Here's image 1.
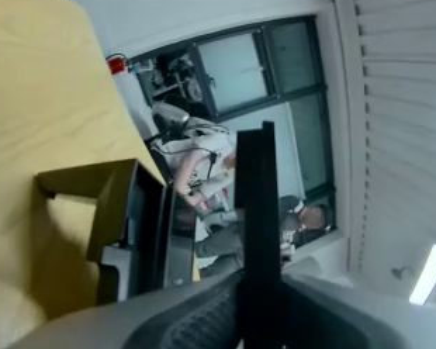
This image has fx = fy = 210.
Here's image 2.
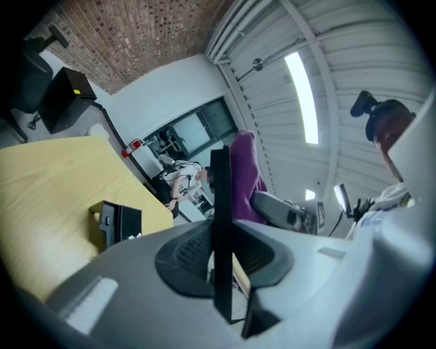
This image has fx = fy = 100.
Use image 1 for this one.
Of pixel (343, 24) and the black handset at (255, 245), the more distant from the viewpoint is pixel (343, 24).
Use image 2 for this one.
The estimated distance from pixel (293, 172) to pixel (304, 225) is 260cm.
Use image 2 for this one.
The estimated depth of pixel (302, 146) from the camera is 160cm.
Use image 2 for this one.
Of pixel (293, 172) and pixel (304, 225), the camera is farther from pixel (293, 172).
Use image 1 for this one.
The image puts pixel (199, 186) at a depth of 156cm.
